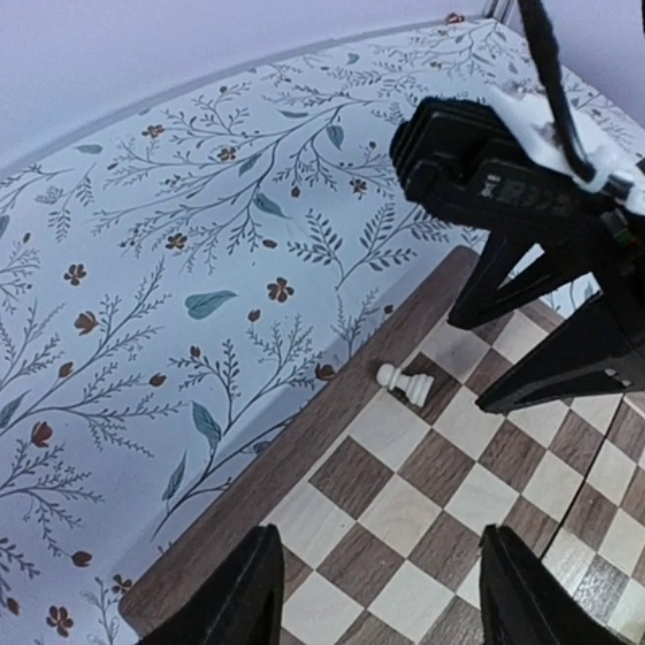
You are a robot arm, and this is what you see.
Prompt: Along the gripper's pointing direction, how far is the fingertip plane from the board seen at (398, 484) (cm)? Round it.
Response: Roughly 9 cm ahead of the tips.

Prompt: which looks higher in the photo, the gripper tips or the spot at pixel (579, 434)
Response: In the photo, the spot at pixel (579, 434) appears higher than the gripper tips.

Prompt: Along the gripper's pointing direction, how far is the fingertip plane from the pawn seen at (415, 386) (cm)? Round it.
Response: Roughly 13 cm ahead of the tips.

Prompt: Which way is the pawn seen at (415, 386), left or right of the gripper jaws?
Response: The pawn seen at (415, 386)? right.

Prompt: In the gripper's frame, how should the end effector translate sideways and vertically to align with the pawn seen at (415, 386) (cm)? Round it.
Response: To line the gripper up with the pawn seen at (415, 386) in its own frame, it should move 2 cm to the right and 4 cm down.

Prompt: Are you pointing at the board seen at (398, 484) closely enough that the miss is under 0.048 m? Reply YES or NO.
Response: NO.

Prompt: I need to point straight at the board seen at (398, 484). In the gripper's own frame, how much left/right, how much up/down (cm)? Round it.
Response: It's 1 cm to the right and 8 cm down.

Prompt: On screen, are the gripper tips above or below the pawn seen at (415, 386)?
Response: In the shot, the gripper tips are below the pawn seen at (415, 386).

